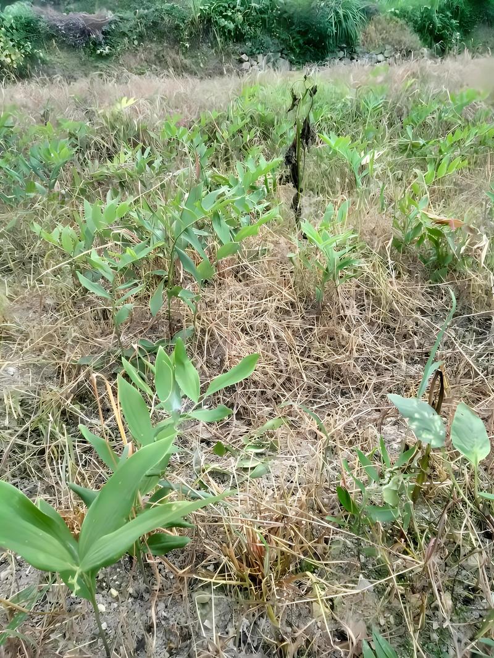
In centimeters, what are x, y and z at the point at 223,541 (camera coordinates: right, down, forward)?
(-3, 27, 49)

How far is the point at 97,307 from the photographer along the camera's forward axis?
0.83 m

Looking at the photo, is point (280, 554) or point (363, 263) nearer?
point (280, 554)

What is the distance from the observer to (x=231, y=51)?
3.35 m

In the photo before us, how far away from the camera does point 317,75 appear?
2.46m

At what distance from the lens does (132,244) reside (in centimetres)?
97

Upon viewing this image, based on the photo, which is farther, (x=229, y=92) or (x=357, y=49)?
(x=357, y=49)

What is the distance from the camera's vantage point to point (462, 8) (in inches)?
90.8

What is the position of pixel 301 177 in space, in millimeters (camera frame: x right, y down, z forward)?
(159, -445, 1139)

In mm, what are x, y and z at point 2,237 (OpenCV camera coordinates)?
(-716, -268, 1135)

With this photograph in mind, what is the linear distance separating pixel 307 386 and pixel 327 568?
0.36 meters

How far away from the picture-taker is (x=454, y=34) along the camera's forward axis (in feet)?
8.00

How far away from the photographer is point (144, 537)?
45 cm

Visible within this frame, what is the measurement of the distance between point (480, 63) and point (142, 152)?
167 centimetres

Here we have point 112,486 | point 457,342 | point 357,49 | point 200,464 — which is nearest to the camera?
point 112,486

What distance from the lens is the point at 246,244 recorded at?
1.07 meters

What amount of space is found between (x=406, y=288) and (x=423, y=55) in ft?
8.85

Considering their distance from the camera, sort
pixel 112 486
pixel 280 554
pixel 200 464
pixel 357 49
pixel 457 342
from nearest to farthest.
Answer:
pixel 112 486 → pixel 280 554 → pixel 200 464 → pixel 457 342 → pixel 357 49

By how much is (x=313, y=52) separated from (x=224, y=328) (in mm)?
3244

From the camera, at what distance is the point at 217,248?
960mm

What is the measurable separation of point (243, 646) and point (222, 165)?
57.0 inches

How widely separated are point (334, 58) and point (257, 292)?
2.92m

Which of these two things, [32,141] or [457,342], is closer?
[457,342]
